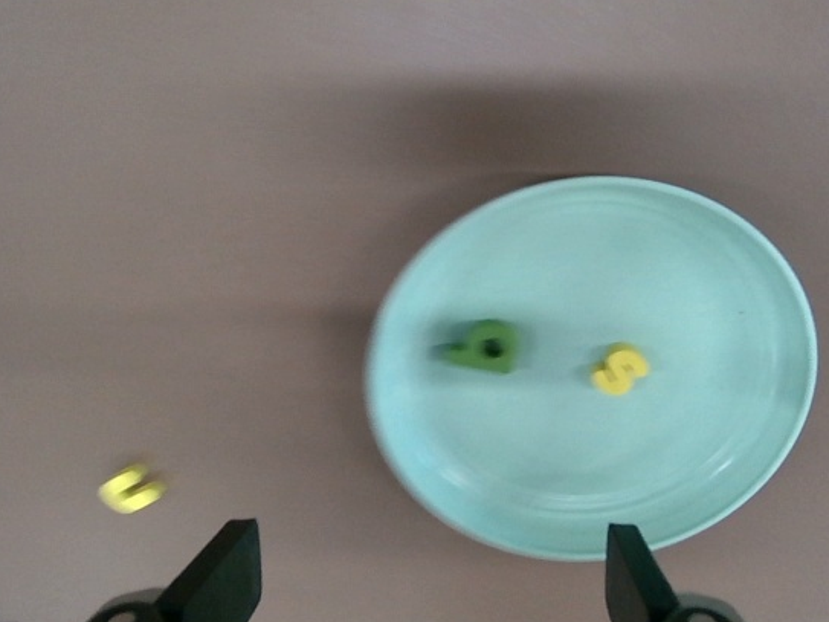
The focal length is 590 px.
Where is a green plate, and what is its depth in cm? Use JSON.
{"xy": [719, 460], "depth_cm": 29.2}
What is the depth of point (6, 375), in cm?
30.5
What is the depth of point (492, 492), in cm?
30.9
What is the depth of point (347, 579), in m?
0.357
